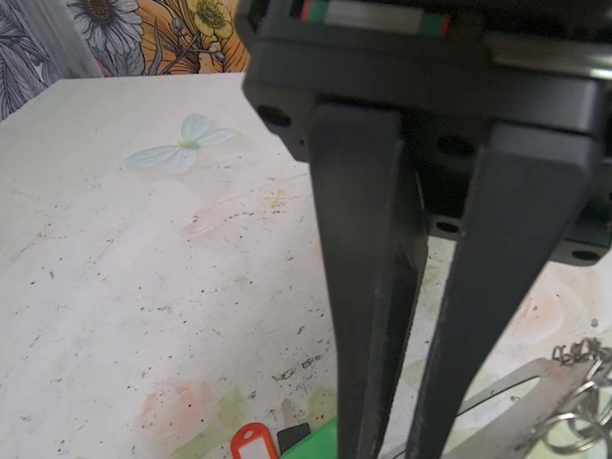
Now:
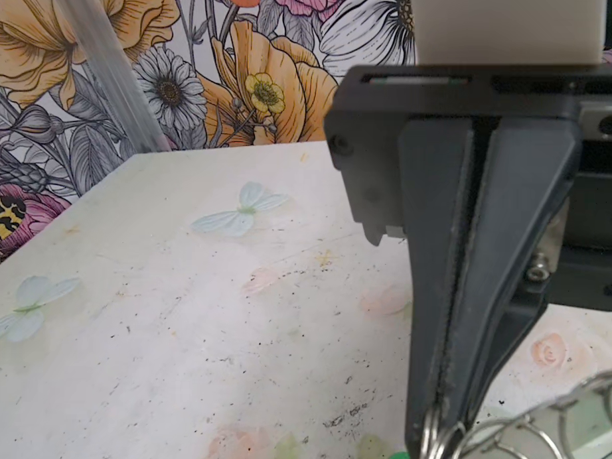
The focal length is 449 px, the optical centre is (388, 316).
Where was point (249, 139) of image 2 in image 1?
[194, 67]
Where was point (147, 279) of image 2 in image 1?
[74, 219]
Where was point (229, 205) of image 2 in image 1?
[168, 139]
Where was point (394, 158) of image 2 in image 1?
moved
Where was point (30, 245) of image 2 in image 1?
out of view
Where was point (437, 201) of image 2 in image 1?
moved
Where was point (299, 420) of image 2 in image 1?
[246, 374]
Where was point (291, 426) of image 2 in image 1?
[237, 380]
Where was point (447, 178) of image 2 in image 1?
moved
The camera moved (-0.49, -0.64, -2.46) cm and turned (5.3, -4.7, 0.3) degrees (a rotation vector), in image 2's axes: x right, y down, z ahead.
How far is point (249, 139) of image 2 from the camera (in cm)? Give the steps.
Same point in image 1: (194, 67)
Lens distortion: small, but non-square pixels can throw off triangulation
Estimated depth ≈ 75.2 cm
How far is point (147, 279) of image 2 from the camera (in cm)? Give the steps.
Same point in image 1: (74, 219)
Lens distortion: small, but non-square pixels can throw off triangulation
Estimated depth ≈ 46.1 cm
